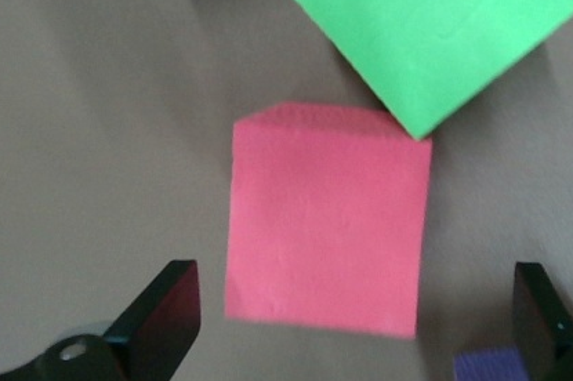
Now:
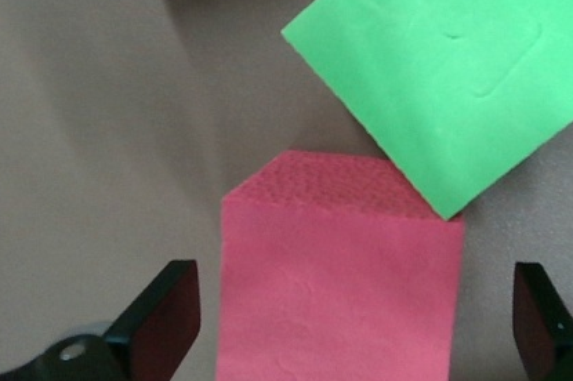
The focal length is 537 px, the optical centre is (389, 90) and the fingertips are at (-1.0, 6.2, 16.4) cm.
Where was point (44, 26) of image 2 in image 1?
out of view
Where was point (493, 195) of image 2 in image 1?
[463, 141]
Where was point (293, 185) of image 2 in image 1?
[291, 118]
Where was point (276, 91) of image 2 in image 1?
[276, 50]
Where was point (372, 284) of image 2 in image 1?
[356, 194]
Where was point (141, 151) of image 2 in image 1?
[154, 107]
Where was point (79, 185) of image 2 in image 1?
[95, 141]
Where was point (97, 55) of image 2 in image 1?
[118, 21]
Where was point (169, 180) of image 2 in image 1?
[179, 133]
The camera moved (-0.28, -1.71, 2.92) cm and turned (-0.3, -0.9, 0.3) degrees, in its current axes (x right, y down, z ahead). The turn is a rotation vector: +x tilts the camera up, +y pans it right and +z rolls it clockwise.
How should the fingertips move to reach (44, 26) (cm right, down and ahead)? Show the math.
In image 1: out of view, so can't triangulate
Depth ≈ 19.2 cm
Right of the camera ≈ -12.5 cm
Down from the camera ≈ -2.3 cm
Offset = (right, down, depth) − fingertips = (-12.5, -2.3, 19.2) − (-1.0, 6.2, 16.4) = (-11.5, -8.5, 2.8) cm
Is that point where the fingertips would close? no
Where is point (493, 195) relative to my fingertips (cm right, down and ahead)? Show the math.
In image 1: (463, 141)
Lens distortion: small
Without the rotation = (463, 141) rotated by (0.3, 0.9, -0.3) degrees = (472, 138)
Parallax in y = 138 − 195 = -57 px
Pixels from centre = 138 − 90 = 48 px
Depth = (focal length × move down − pixels from centre × move ahead) ÷ parallax = (537 × (-1.71) − 48 × 2.92) ÷ (-57) = (-918.27 − 140.16) ÷ (-57) = -1058.43 ÷ (-57) = 18.6 cm
Right of the camera = (x − centre x) × depth ÷ focal length = (493 − 389) × 18.6 ÷ 537 = 3.6 cm
Down from the camera = (y − centre y) × depth ÷ focal length = (195 − 90) × 18.6 ÷ 537 = 3.6 cm
Offset = (right, down, depth) − fingertips = (3.6, 3.6, 18.6) − (-1.0, 6.2, 16.4) = (4.6, -2.6, 2.2) cm
Is that point where the fingertips would close? no
